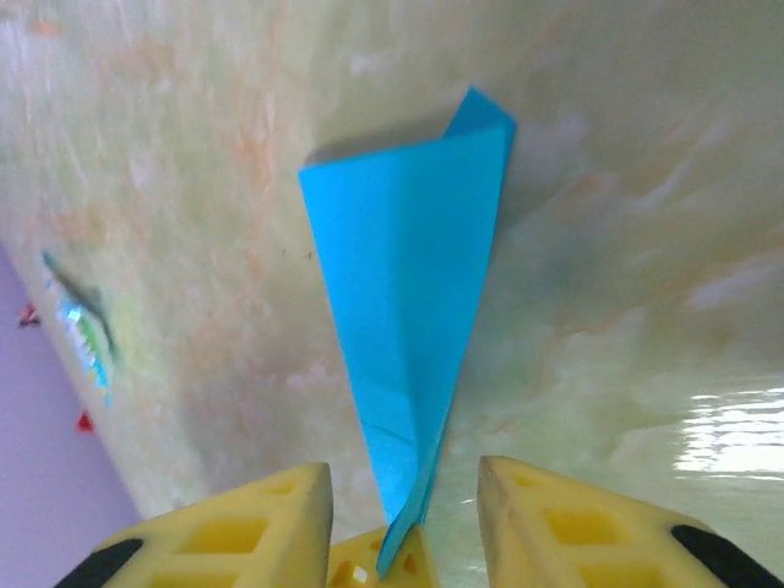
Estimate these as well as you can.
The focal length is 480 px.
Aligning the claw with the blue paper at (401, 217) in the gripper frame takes 0 cm left and 3 cm up.
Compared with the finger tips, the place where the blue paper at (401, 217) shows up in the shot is higher.
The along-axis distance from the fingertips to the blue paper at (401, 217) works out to 7 cm.
